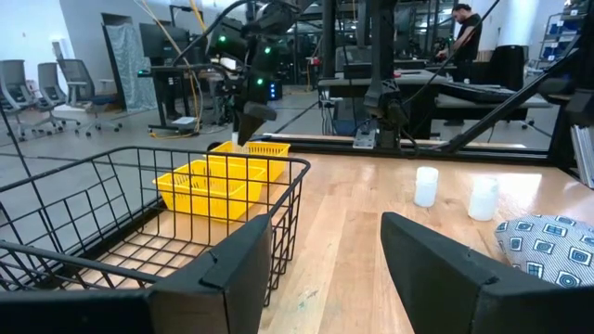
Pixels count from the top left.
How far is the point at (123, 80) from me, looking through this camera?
468.4 centimetres

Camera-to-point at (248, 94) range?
57.4 centimetres

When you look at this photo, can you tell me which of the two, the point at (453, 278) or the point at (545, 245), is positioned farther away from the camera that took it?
the point at (545, 245)

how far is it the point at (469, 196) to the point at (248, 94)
45.2 centimetres

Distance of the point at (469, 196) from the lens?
54.5 centimetres

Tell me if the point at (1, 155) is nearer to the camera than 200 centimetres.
no

